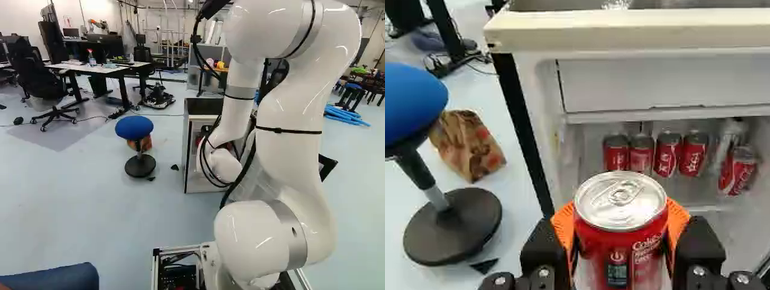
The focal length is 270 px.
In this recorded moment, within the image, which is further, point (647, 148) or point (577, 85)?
point (647, 148)

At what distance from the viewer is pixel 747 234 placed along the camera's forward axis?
0.519 meters

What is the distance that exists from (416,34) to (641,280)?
3.379 meters

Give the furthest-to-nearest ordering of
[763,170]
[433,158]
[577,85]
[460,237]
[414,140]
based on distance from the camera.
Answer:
[433,158], [460,237], [414,140], [763,170], [577,85]

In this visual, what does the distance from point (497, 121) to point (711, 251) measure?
5.151 ft

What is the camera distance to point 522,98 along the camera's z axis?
0.930 feet

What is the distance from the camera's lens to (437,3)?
1.889m

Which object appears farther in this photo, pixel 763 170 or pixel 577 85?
pixel 763 170

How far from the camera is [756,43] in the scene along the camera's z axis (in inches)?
9.23

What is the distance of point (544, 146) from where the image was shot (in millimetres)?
323

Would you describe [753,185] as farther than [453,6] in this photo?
No

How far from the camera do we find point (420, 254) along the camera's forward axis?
90.0cm

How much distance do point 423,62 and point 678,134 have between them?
2.363 metres

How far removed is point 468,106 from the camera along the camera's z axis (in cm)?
176.0

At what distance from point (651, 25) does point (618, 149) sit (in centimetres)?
31.3

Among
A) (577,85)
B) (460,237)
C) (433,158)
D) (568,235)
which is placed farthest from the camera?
(433,158)

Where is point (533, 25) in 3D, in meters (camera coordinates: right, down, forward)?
(-0.036, -0.104, 0.250)

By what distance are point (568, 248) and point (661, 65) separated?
0.243m

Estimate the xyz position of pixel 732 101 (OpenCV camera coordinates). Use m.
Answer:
(0.214, -0.060, 0.347)

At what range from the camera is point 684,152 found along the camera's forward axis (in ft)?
1.697

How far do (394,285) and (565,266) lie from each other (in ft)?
3.452

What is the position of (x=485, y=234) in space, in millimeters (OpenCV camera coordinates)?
(-295, 294, 915)

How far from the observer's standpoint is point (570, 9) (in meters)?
0.278
